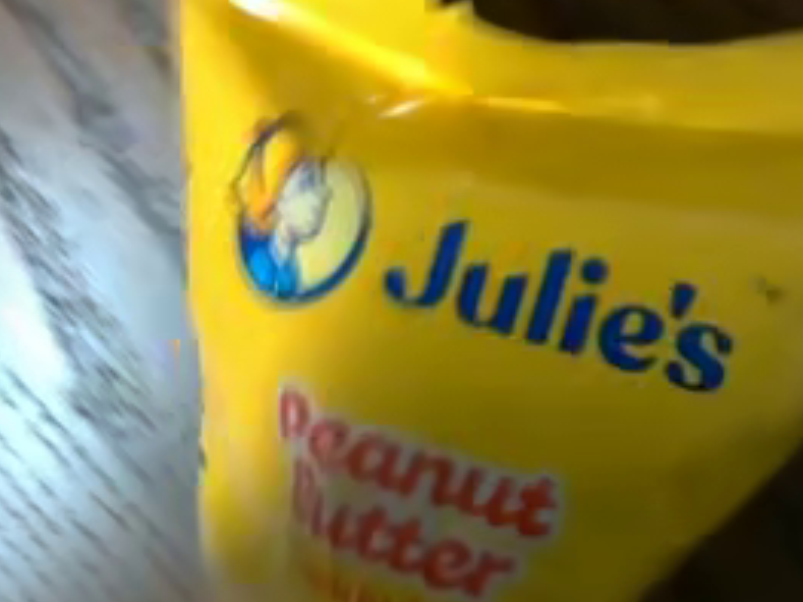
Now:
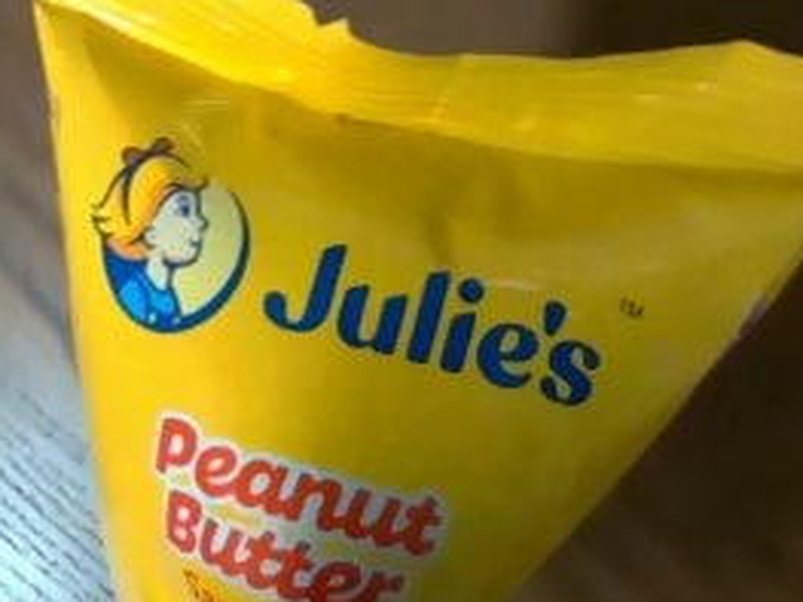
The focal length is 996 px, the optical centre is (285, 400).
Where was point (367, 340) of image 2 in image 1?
moved
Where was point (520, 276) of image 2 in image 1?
moved
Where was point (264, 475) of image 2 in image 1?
moved
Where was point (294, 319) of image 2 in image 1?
moved
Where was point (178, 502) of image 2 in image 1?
moved
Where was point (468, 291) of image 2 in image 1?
moved
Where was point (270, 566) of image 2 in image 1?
moved
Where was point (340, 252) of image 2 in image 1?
moved
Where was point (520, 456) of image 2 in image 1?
moved
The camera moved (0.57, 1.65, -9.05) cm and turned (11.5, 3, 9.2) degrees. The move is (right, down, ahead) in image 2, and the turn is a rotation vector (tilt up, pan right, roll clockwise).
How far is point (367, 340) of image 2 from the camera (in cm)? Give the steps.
In image 1: it moved, so can't triangulate
Depth ≈ 8.1 cm
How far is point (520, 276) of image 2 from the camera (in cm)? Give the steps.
In image 1: it moved, so can't triangulate
Depth ≈ 8.2 cm
